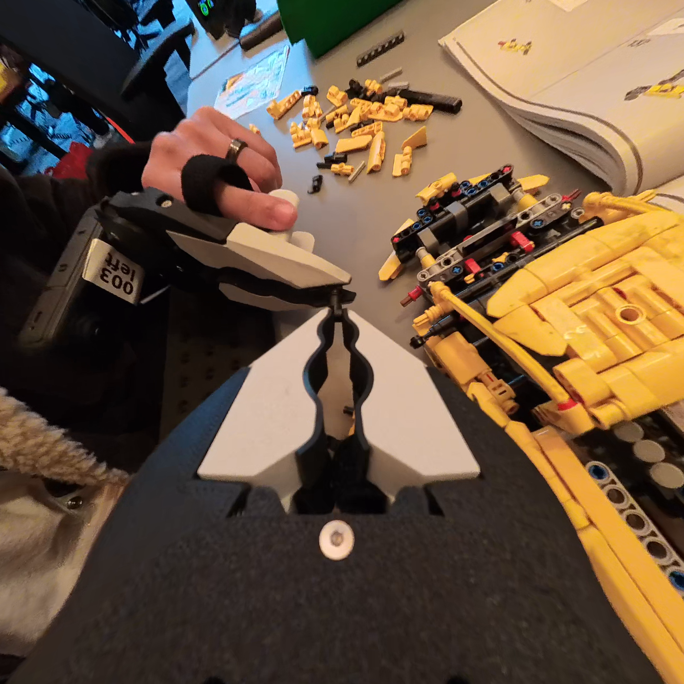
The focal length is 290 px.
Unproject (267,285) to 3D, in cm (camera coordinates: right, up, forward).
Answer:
(-4.7, 3.5, 18.0)

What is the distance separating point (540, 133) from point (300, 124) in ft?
0.851

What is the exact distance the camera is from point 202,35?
618 mm

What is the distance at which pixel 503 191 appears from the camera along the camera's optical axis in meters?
0.174

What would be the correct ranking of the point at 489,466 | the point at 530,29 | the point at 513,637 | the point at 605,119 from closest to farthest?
the point at 513,637, the point at 489,466, the point at 605,119, the point at 530,29

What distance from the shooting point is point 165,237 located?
0.537 feet

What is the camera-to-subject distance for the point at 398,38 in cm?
31.3

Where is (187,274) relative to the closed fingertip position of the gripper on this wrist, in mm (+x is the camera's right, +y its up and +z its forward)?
(-104, 31, 43)

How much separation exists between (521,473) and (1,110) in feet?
12.474

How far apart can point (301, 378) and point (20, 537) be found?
10.87 inches

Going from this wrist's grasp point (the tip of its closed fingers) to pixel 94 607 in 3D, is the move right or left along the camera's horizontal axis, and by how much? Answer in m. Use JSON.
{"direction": "left", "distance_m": 0.038}

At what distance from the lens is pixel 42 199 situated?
281 millimetres

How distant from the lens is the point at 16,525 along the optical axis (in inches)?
8.11

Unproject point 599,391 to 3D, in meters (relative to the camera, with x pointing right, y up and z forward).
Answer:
(0.083, -0.016, 0.092)

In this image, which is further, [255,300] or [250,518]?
[255,300]

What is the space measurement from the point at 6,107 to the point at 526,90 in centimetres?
369.0

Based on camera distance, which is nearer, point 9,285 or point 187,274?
point 187,274

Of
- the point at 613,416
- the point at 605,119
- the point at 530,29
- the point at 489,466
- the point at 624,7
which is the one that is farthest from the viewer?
the point at 530,29

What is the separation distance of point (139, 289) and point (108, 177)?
0.439 feet

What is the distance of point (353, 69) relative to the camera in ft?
1.104

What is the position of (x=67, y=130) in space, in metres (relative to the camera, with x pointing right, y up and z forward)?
(-3.084, 2.374, 3.228)

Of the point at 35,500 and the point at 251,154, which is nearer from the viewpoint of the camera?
the point at 251,154

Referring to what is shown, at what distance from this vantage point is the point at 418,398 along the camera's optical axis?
0.083 meters

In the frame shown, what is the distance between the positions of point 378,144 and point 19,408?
32.7 centimetres

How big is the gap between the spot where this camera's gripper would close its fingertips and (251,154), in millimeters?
122

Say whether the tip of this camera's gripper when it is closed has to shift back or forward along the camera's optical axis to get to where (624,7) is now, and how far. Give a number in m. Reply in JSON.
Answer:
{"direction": "forward", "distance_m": 0.059}

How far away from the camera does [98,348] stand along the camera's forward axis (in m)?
0.177
